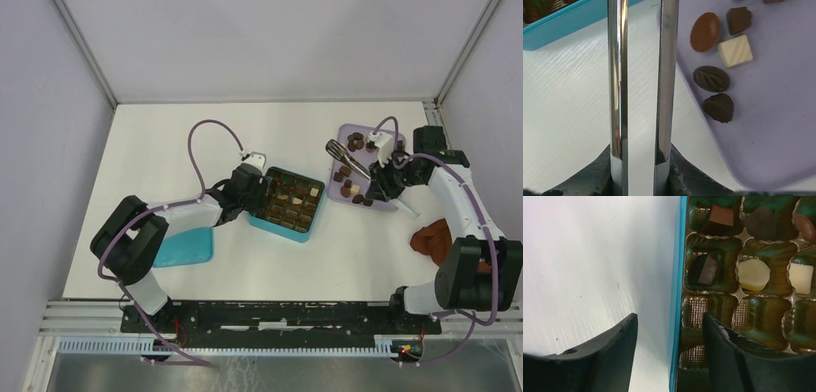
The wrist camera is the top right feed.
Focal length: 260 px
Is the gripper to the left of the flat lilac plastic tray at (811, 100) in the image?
Yes.

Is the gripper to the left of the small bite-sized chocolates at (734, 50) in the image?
Yes.

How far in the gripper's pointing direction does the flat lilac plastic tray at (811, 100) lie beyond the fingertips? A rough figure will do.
8 cm forward.

